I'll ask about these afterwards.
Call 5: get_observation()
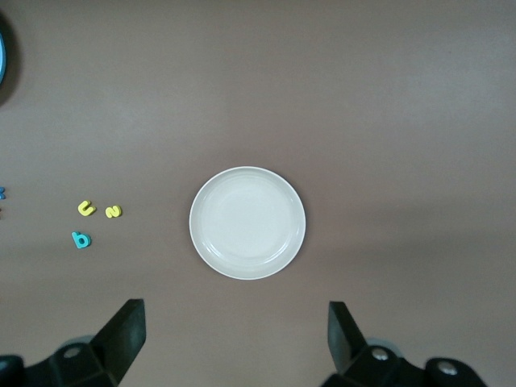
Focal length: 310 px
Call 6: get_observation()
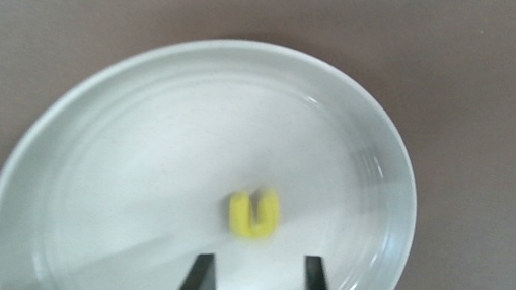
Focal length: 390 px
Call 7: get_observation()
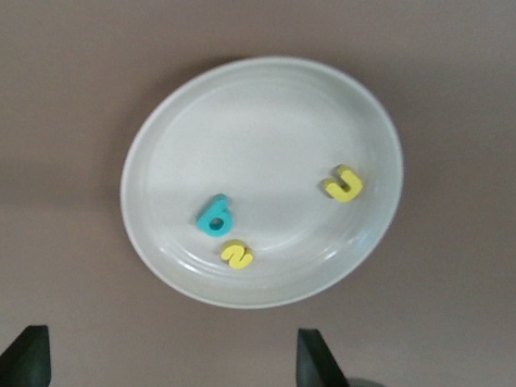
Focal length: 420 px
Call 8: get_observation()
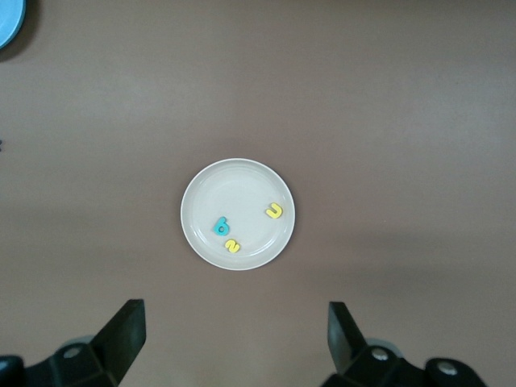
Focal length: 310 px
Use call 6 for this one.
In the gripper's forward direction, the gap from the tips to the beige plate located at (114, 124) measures 14 mm.
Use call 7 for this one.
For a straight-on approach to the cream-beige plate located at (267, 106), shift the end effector 55 mm right and 97 mm up.
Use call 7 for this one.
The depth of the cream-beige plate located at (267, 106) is 287 mm.
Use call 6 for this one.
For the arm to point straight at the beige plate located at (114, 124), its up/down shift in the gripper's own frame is 64 mm up.
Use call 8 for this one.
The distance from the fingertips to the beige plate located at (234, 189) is 398 mm.
